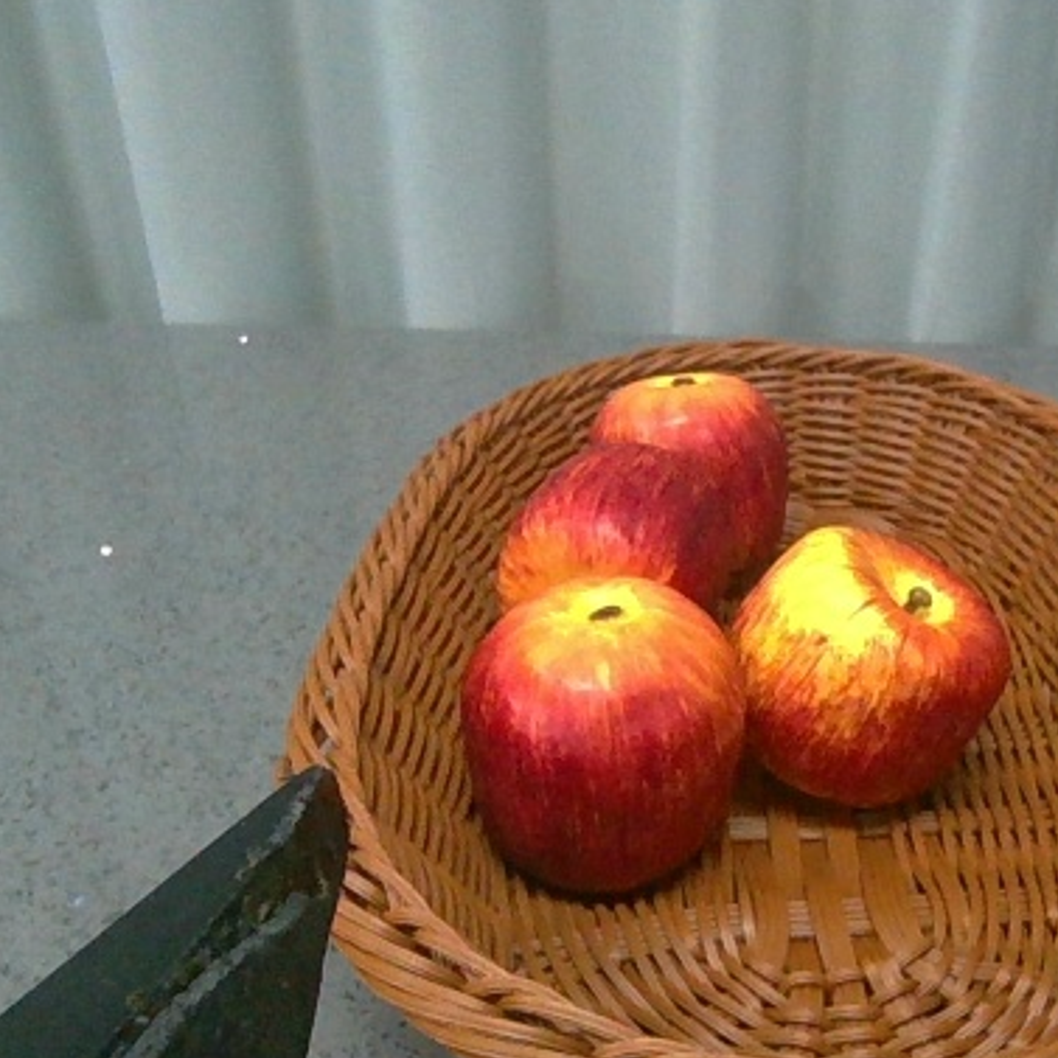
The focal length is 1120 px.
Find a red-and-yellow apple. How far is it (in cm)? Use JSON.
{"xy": [599, 694], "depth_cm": 23.9}
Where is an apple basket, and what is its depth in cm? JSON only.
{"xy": [997, 975], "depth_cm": 24.6}
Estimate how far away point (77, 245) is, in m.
0.687
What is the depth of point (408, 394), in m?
0.571
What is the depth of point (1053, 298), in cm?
67.0
